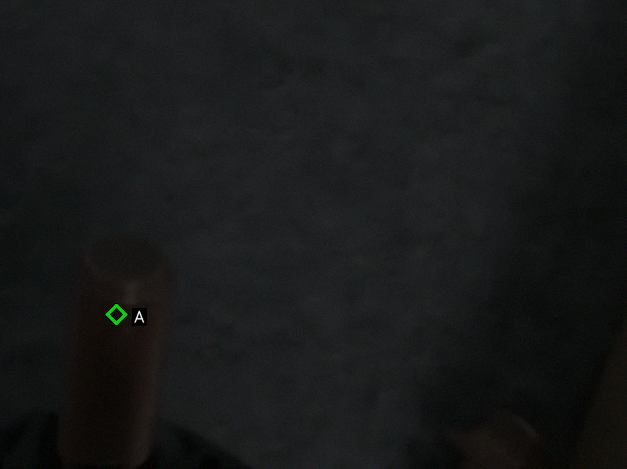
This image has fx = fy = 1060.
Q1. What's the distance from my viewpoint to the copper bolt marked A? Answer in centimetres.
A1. 9.6

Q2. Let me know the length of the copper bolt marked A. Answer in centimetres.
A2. 2.4

